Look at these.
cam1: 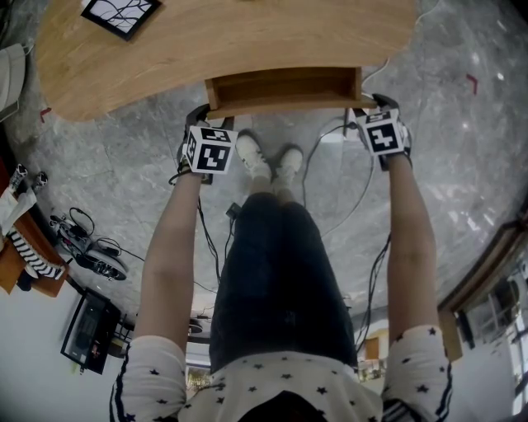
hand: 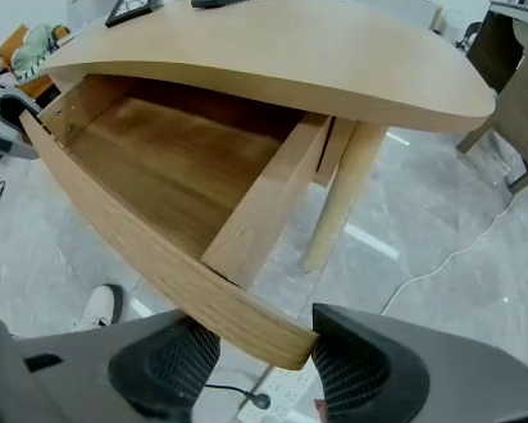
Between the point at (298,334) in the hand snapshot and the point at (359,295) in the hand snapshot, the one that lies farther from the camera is the point at (359,295) in the hand snapshot.
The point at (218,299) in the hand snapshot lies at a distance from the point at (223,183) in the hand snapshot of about 10 centimetres.
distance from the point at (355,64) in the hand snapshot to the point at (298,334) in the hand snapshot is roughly 14 centimetres
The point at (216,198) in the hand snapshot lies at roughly 15 centimetres from the camera.
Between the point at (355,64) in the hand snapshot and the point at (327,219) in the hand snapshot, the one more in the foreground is the point at (355,64) in the hand snapshot.
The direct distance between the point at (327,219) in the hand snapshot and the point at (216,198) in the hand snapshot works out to 18 centimetres.
